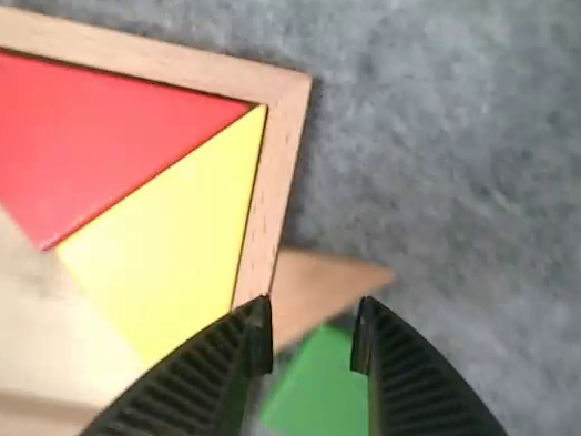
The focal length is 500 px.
**Depth of point x=281, y=286 from the viewer?**
5.5 inches

**Point x=77, y=56 is how far from the camera?**
5.1 inches

**depth from camera for point x=505, y=152**
5.4 inches

**What's the depth to point x=241, y=374?**
4.1 inches

**What distance separates point x=135, y=154 from the camera?**
5.2 inches

